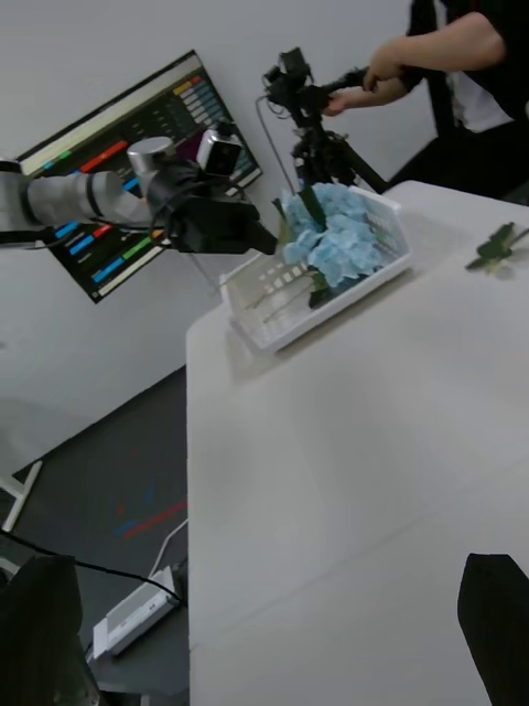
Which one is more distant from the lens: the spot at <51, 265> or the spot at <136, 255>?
the spot at <51, 265>
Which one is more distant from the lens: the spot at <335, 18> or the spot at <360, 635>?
the spot at <335, 18>
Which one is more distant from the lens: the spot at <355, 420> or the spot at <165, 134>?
the spot at <165, 134>
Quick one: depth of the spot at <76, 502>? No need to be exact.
approx. 2.4 meters
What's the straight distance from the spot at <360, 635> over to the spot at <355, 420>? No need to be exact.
approx. 0.3 meters
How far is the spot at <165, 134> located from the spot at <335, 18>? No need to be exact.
approx. 1.0 meters
